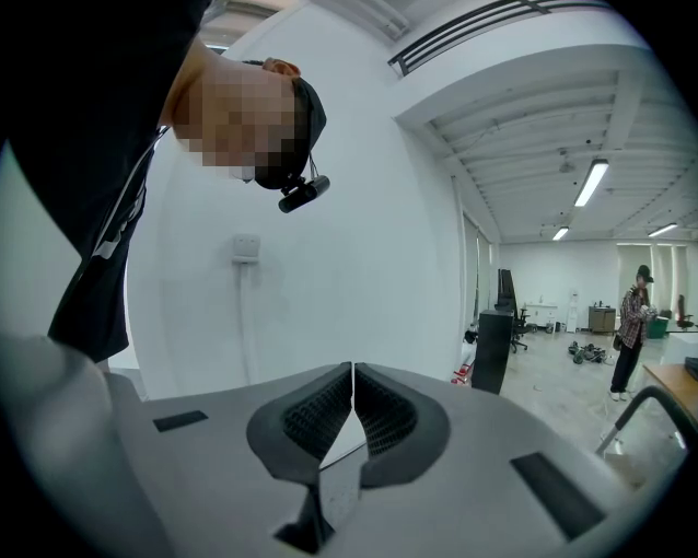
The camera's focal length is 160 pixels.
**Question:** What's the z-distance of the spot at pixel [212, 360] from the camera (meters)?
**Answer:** 0.402

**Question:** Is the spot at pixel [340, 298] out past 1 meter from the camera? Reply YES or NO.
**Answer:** NO

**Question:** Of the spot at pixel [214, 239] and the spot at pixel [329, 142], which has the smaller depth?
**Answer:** spot at pixel [214, 239]

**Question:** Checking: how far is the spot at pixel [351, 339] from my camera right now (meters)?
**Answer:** 0.715

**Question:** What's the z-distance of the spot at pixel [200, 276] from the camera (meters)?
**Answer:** 0.397

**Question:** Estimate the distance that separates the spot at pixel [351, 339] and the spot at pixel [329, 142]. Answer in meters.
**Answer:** 0.912

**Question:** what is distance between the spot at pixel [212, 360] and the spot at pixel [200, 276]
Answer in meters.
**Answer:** 0.263

